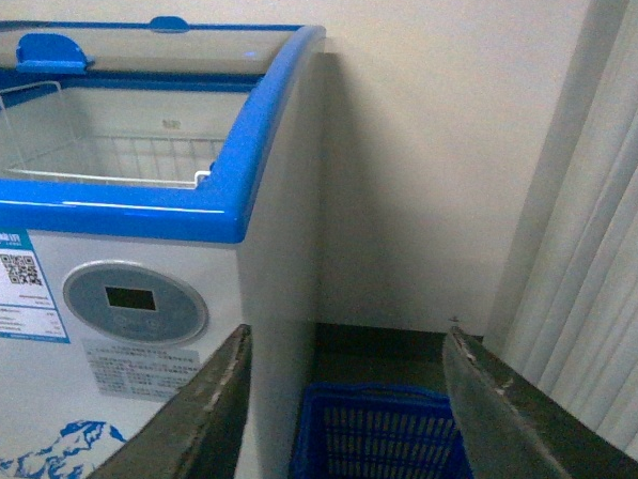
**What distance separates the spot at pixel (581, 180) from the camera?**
Approximately 57.4cm

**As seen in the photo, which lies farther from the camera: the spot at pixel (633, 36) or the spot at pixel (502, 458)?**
The spot at pixel (633, 36)

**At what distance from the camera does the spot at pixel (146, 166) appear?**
Approximately 82.3cm

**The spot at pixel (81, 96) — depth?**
Approximately 75.9cm

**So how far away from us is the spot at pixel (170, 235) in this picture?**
Approximately 27.2cm

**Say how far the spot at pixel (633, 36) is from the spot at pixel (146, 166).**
Approximately 77.5cm

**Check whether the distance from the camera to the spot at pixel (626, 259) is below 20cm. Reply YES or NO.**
NO

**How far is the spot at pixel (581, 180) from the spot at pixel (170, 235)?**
Approximately 54.5cm

